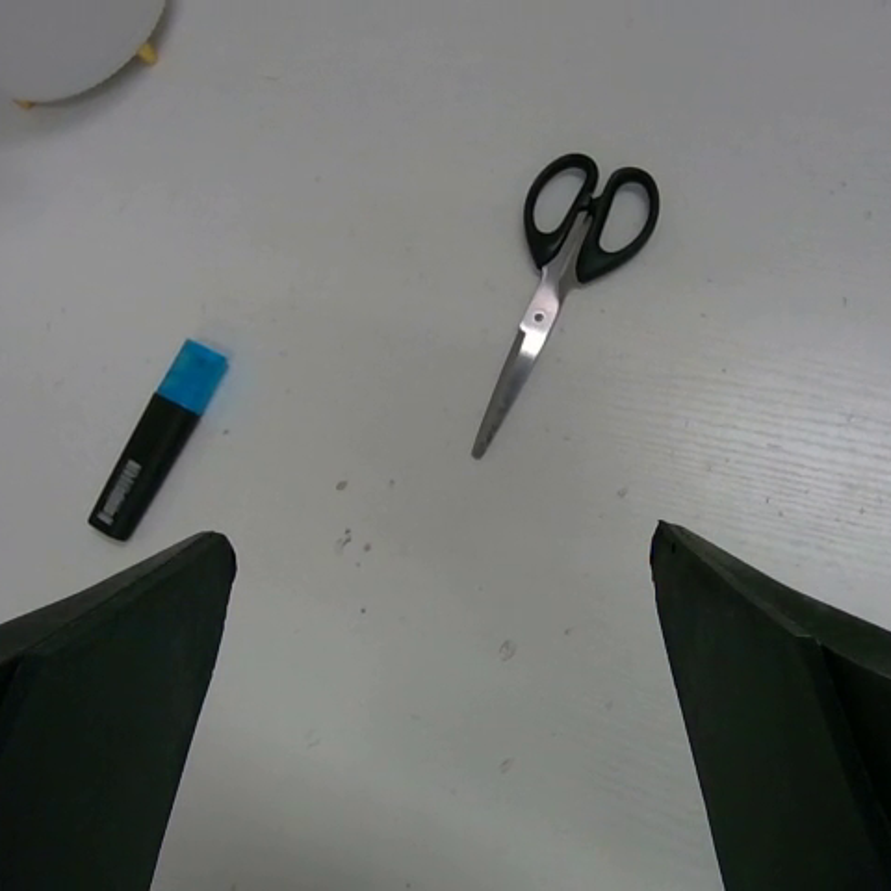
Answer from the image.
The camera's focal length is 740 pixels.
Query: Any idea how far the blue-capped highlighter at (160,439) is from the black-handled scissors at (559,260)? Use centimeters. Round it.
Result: About 21cm.
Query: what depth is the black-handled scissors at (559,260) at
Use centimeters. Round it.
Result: Depth: 35cm.
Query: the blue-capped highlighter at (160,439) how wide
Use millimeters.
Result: Approximately 25mm.
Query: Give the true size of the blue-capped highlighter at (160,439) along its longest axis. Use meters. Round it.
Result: Somewhere around 0.11m.
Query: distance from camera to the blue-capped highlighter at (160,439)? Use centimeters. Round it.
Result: Roughly 36cm.
